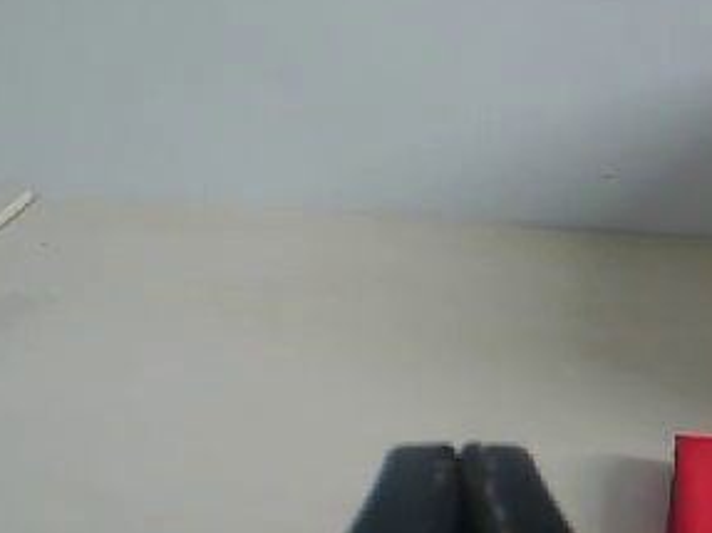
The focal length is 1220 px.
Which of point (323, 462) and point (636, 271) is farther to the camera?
point (636, 271)

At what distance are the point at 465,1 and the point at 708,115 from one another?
14.8 cm

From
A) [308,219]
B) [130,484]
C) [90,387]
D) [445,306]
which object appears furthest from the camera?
[308,219]

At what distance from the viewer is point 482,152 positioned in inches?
27.53

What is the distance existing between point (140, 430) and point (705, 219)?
0.344 metres

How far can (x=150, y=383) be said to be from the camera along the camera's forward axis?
568 millimetres

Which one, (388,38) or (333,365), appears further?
(388,38)

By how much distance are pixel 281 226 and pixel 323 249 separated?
1.60 inches

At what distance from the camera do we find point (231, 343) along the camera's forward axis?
599 millimetres

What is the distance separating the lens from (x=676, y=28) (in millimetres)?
642

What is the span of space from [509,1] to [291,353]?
228 mm

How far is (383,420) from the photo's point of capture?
1.756 feet

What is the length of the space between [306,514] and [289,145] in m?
0.297

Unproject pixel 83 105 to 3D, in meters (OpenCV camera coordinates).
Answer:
(-0.161, -0.096, 0.740)

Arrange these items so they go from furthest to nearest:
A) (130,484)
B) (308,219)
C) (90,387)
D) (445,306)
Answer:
1. (308,219)
2. (445,306)
3. (90,387)
4. (130,484)

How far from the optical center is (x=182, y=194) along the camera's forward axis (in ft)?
2.475

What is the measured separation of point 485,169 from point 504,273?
0.074 meters

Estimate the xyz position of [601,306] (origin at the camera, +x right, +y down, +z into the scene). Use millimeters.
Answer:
(127, 21, 624)

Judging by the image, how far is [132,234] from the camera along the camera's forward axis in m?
0.716

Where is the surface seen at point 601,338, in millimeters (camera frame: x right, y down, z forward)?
(121, 36, 595)

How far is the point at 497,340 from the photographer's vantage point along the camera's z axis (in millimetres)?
595

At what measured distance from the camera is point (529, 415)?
534mm

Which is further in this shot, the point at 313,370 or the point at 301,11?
the point at 301,11
